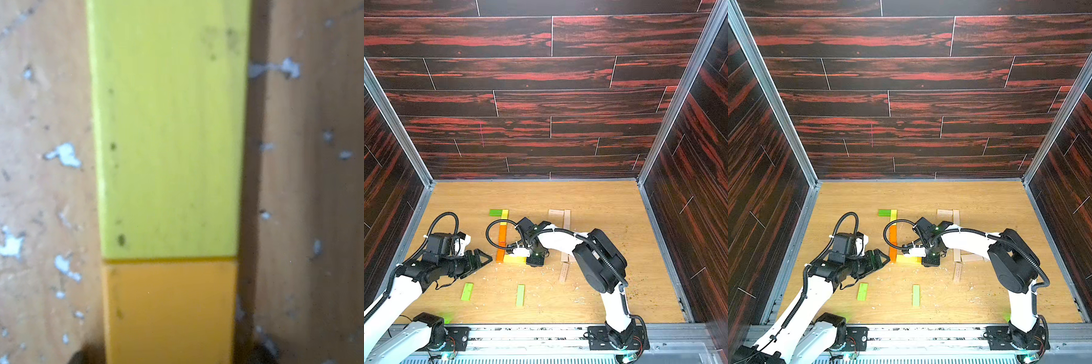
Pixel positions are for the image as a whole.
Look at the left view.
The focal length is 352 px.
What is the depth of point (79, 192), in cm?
8.3
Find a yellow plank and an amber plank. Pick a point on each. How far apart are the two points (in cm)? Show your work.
Yellow plank: pixel (169, 74), depth ~ 6.5 cm
Amber plank: pixel (169, 346), depth ~ 7.8 cm
Gap across the image ~ 5.3 cm
Depth gap = 7.8 - 6.5 = 1.3 cm
Distance = sqrt(gap across the image**2 + depth gap**2) = sqrt(5.3**2 + 1.3**2) = 5.5 cm
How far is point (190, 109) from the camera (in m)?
0.066
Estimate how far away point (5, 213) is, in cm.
8.4
